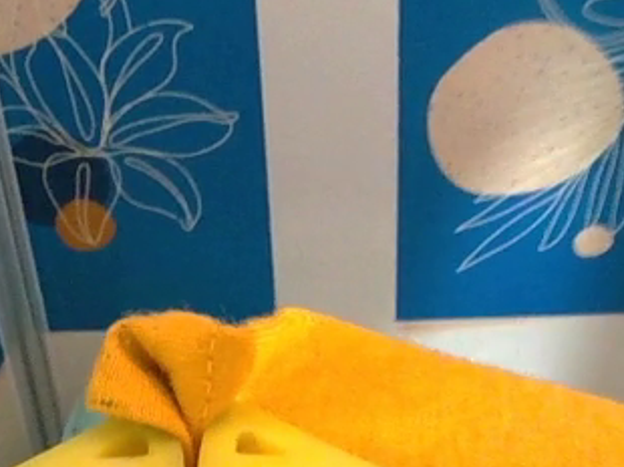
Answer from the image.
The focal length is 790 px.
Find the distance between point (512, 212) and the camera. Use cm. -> 80.3 centimeters from the camera.
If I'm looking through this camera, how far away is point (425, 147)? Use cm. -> The depth is 76.4 centimeters.
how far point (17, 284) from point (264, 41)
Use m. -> Looks like 0.362 meters.
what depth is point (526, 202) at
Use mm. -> 798 millimeters.
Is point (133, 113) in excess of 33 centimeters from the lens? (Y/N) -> Y
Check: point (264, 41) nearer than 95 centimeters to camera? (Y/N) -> Y
